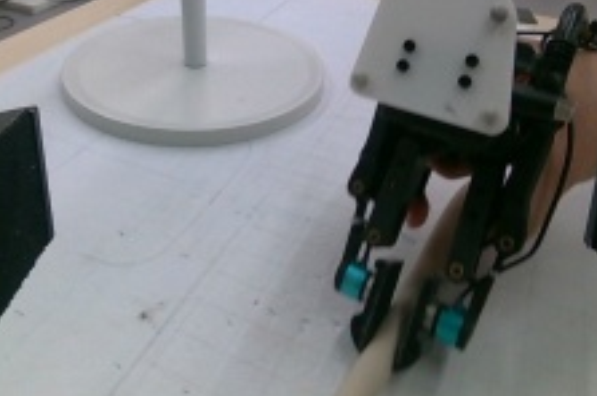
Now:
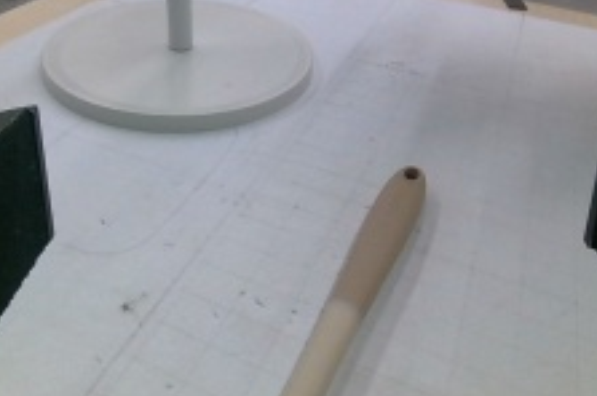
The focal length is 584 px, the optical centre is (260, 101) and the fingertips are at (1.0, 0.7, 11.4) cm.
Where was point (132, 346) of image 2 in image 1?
[150, 353]
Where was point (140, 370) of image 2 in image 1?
[158, 376]
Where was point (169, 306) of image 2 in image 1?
[186, 315]
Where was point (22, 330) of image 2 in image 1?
[45, 337]
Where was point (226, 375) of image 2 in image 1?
[241, 382]
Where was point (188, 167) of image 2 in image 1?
[204, 180]
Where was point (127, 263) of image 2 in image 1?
[145, 273]
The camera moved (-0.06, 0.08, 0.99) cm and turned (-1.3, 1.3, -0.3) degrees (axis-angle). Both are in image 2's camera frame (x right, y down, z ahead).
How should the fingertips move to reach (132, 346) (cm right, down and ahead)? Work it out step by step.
Match in image 1: (150, 353)
Lens distortion: small
Corrected for the turn = (150, 353) rotated by (1.3, -1.3, 0.3) degrees = (136, 338)
Shift in y = 338 - 346 = -8 px, too small to triangulate
Depth by eye ≈ 24.1 cm
Right of the camera = (x - centre x) · depth / focal length = (132 - 260) · 24.1 / 584 = -5.3 cm
Down from the camera = (y - centre y) · depth / focal length = (346 - 101) · 24.1 / 584 = 10.1 cm
Offset = (right, down, depth) - fingertips = (-5.3, 10.1, 24.1) - (1.0, 0.7, 11.4) = (-6.3, 9.4, 12.7) cm
Is that point where the fingertips would close? no
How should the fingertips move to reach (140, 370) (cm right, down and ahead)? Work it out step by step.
Match in image 1: (158, 376)
Lens distortion: small
Corrected for the turn = (158, 376) rotated by (1.3, -1.3, 0.3) degrees = (144, 361)
Shift in y = 361 - 370 = -9 px, too small to triangulate
Depth by eye ≈ 23.2 cm
Right of the camera = (x - centre x) · depth / focal length = (140 - 260) · 23.2 / 584 = -4.8 cm
Down from the camera = (y - centre y) · depth / focal length = (370 - 101) · 23.2 / 584 = 10.7 cm
Offset = (right, down, depth) - fingertips = (-4.8, 10.7, 23.2) - (1.0, 0.7, 11.4) = (-5.8, 10.0, 11.8) cm
Is that point where the fingertips would close? no
